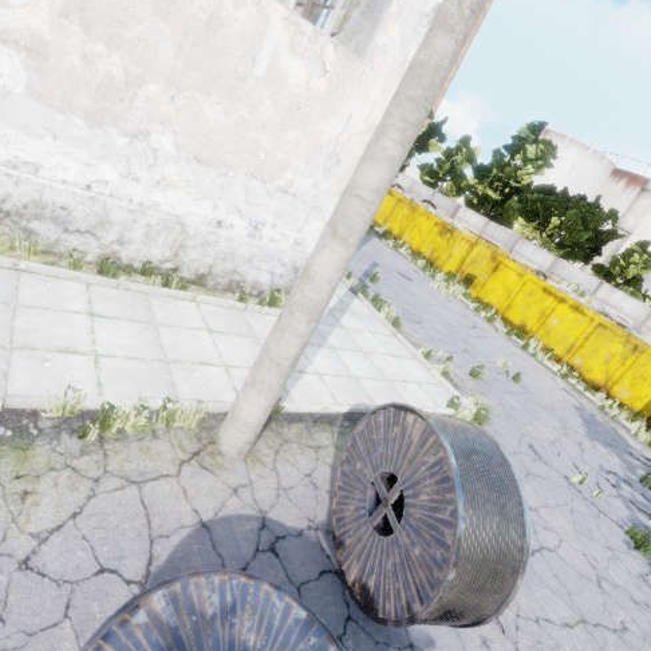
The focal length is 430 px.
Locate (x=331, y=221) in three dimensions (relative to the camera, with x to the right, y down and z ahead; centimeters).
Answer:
(5, -110, 445)

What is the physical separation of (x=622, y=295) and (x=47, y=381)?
27.2m

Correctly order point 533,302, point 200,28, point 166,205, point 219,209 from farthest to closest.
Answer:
point 533,302 → point 219,209 → point 166,205 → point 200,28

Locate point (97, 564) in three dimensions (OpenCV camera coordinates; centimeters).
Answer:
(-201, 208, 379)

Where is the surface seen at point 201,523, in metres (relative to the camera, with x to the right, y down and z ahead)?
(-1.32, 2.08, 4.61)

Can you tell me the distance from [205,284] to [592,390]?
53.5 feet

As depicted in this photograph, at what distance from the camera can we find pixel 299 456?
6.22m

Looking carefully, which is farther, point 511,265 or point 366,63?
point 511,265

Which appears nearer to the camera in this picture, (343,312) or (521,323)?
(343,312)

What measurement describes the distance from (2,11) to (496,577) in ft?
28.6

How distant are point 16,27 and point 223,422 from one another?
6.03 meters

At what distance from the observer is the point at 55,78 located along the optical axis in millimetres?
5969

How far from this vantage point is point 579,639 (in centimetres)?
590

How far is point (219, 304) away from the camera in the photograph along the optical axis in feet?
29.0

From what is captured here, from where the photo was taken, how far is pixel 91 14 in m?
5.74

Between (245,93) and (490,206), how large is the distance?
31.4 meters

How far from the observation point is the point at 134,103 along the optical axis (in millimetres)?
6618

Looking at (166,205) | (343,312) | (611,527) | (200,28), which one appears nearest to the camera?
(200,28)

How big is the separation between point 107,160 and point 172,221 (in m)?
1.53

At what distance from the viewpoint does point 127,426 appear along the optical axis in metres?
5.11

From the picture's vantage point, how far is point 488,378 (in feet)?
42.8

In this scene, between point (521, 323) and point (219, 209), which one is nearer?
point (219, 209)

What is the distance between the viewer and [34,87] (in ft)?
19.4
